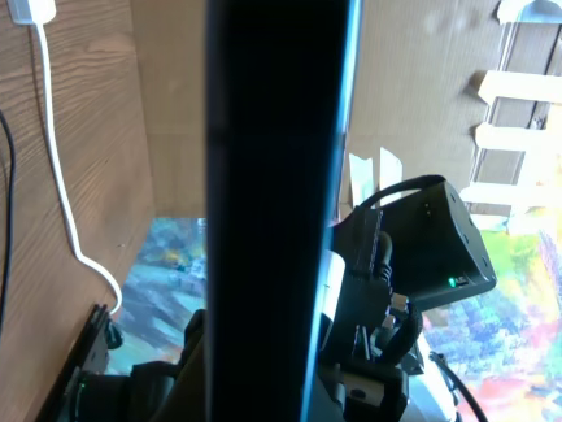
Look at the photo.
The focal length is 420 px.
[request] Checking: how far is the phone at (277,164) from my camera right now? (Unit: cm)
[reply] I'd say 4.8 cm.
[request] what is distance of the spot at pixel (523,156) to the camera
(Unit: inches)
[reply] Its depth is about 39.4 in.
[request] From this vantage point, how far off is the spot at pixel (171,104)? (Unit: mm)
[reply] The camera is 892 mm from the spot at pixel (171,104).
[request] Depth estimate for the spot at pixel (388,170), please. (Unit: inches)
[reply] It's 39.1 in away.
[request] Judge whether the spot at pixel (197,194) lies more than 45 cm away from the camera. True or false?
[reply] True
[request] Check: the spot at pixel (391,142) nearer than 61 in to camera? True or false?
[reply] True
